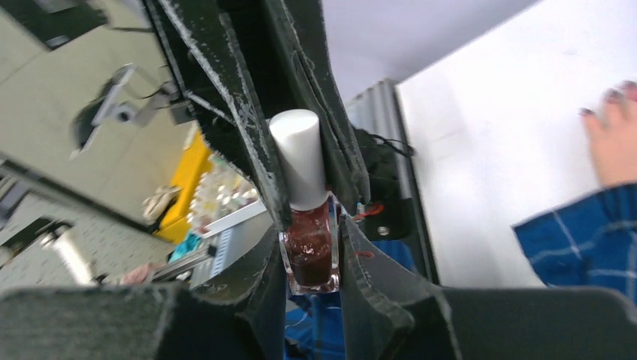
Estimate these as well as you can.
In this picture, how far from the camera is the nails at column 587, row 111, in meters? The depth is 0.377 meters.
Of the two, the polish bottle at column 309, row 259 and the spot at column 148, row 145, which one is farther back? The spot at column 148, row 145 is the more distant one.
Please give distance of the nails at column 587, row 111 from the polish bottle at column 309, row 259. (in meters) Looks like 0.430 meters.
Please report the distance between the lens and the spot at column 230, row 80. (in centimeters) Depth: 9.8 centimeters.
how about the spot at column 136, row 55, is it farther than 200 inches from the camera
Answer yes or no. no
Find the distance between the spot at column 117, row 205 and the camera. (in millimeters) Around 2264 millimeters.
